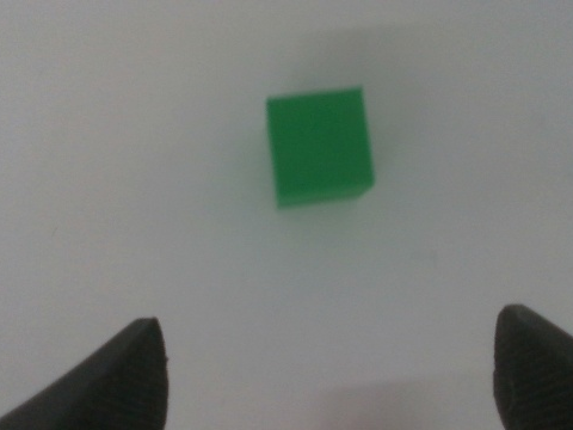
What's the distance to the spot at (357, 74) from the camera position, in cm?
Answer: 32.4 centimeters
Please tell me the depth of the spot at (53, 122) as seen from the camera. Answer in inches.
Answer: 12.3 inches
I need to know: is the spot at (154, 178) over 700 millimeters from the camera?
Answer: no
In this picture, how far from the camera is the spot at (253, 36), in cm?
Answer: 32.4 centimeters
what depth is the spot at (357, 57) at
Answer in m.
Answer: 0.325 meters
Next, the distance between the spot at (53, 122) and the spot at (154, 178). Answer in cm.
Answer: 6.3 centimeters
